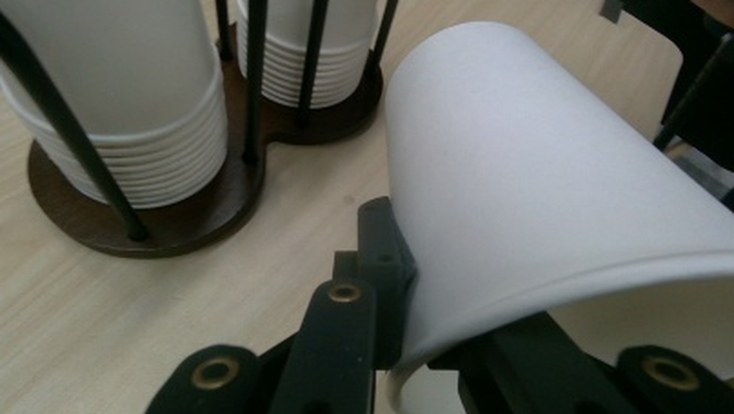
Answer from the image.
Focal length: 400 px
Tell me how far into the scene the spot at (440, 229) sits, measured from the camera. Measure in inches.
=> 3.2 inches
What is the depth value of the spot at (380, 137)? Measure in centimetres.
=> 25.1 centimetres
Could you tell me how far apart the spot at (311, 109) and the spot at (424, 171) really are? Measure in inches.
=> 6.1 inches
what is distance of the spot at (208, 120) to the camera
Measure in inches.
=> 6.4 inches
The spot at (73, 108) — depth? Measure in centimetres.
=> 12.5 centimetres
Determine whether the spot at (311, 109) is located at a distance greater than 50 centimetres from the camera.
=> no
